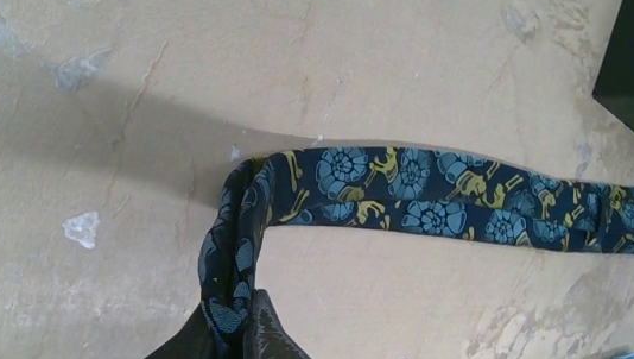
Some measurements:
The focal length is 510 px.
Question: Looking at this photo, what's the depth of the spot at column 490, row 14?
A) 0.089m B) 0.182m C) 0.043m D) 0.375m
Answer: D) 0.375m

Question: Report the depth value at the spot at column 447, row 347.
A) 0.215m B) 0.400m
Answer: B) 0.400m

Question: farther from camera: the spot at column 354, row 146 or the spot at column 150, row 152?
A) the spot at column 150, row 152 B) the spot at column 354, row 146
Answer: B) the spot at column 354, row 146

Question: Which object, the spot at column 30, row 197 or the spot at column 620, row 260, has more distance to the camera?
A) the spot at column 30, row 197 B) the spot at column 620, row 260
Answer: B) the spot at column 620, row 260

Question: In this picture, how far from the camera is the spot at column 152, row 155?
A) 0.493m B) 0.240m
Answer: B) 0.240m

